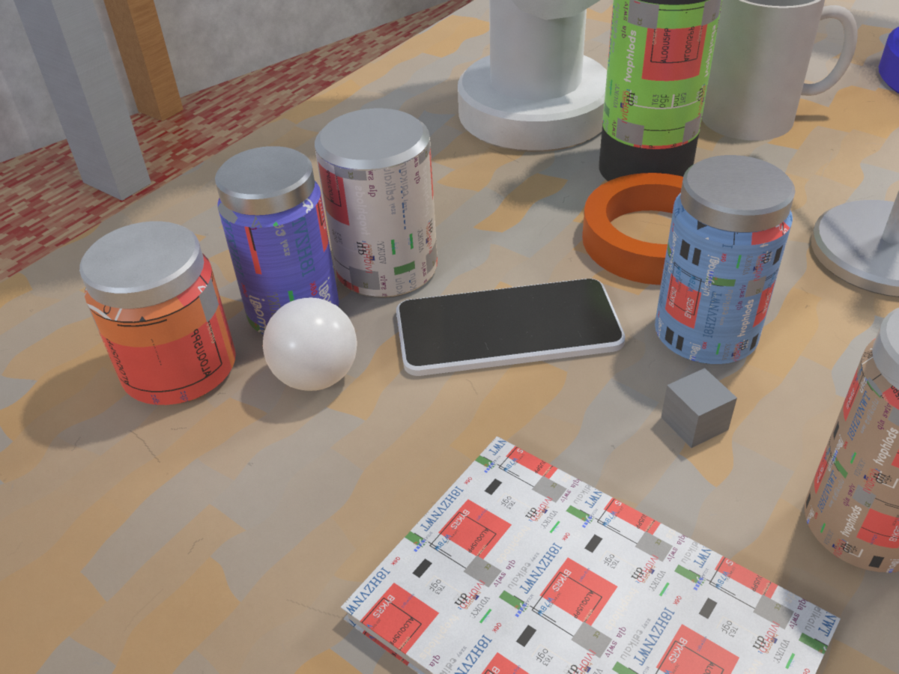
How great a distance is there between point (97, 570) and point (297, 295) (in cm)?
19.7

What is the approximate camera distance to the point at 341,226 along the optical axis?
563mm

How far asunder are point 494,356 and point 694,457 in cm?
13.5

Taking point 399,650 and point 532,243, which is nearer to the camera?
point 399,650

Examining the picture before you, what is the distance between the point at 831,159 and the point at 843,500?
39.7 cm

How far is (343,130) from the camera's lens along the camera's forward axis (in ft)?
1.816

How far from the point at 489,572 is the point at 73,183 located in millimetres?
2376

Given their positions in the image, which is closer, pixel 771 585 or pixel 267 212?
pixel 771 585

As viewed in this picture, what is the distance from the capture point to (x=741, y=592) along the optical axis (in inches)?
16.10

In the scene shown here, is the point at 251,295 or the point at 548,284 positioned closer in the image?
the point at 251,295

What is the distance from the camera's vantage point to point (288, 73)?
2929 millimetres

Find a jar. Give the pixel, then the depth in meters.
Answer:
(275, 231), 0.507 meters

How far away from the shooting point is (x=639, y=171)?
0.671 meters

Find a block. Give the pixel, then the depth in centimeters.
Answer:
(698, 407), 47.6 centimeters

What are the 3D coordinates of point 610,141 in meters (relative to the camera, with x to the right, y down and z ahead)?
(0.126, -0.153, 0.675)

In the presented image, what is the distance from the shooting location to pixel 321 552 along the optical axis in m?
0.449

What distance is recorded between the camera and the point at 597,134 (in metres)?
0.745

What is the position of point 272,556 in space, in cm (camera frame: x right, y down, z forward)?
(-9.2, 11.4, 44.8)

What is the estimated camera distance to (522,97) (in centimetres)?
73.1
